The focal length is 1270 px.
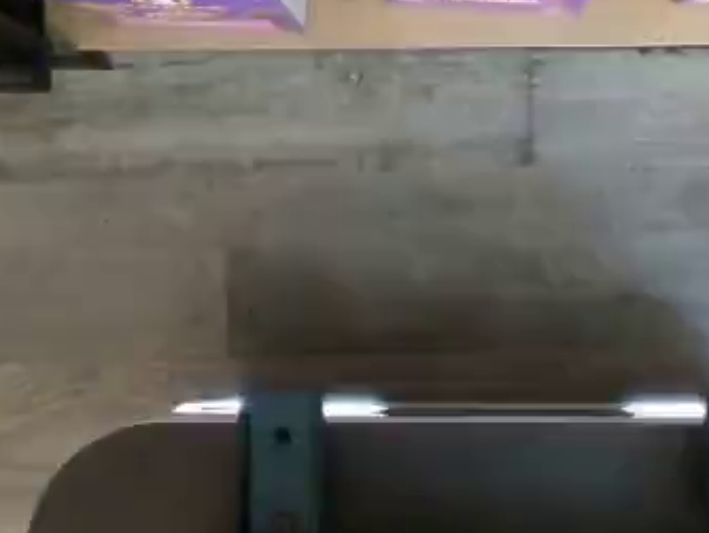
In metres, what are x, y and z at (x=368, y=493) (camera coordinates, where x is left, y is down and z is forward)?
(-0.007, 0.120, 0.679)

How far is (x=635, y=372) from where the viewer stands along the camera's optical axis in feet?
3.270

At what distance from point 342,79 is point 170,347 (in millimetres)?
252

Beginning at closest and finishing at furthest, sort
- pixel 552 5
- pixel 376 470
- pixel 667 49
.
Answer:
pixel 376 470 → pixel 552 5 → pixel 667 49

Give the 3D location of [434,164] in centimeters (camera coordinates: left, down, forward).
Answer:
(-6.3, -8.0, 100.3)

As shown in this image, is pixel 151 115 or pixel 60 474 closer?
pixel 60 474

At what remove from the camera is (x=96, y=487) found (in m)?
0.686

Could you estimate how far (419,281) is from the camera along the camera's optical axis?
1008 millimetres

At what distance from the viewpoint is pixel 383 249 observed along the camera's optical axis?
1.010m

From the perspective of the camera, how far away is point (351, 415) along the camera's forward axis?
26.88 inches

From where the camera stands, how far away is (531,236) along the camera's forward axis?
3.278ft

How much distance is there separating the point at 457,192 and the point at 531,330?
0.405ft

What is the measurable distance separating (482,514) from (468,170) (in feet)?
1.269

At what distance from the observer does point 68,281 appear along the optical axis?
3.386 ft

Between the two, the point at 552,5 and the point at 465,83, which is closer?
the point at 552,5

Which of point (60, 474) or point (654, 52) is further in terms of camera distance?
point (654, 52)

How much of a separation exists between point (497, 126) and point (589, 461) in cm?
39.1

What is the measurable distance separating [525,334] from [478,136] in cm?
16.0

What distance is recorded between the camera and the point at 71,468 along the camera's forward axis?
688 mm

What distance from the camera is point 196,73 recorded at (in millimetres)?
1016

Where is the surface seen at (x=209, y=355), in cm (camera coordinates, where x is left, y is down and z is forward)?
(11.5, 7.1, 102.5)

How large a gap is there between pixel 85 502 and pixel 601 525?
27.1 cm

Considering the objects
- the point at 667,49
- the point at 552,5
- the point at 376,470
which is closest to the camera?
the point at 376,470
